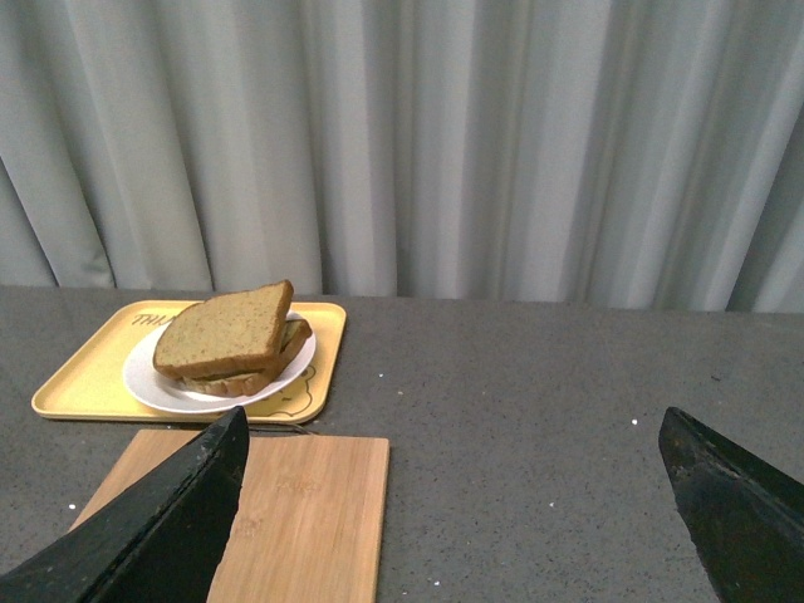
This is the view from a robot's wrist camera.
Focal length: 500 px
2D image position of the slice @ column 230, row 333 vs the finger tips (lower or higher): Higher.
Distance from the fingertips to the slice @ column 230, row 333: 17.6 inches.
